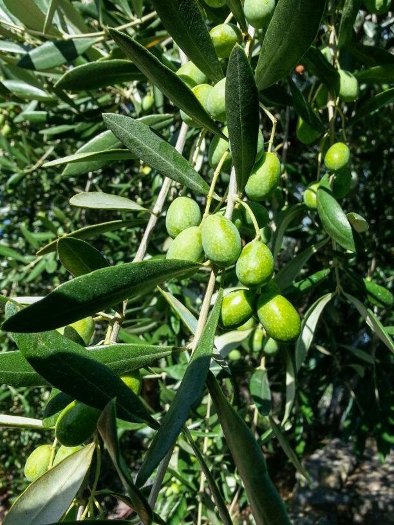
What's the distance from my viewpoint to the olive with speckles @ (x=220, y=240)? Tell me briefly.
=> Roughly 27.9 cm.
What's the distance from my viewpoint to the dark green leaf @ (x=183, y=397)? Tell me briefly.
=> Roughly 24.8 cm.
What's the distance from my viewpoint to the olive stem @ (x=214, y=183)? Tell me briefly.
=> Roughly 30.2 cm.
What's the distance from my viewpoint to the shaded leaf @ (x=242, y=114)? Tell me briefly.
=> Roughly 27.7 cm.
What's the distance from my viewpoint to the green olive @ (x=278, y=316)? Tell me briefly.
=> Roughly 29.6 cm.
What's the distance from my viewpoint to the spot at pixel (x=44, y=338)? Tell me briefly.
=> Roughly 26.3 cm.
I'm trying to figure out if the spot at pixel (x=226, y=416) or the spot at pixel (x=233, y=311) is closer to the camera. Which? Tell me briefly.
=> It's the spot at pixel (x=226, y=416).
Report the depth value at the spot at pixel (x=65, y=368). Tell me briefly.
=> It's roughly 25.9 cm from the lens.
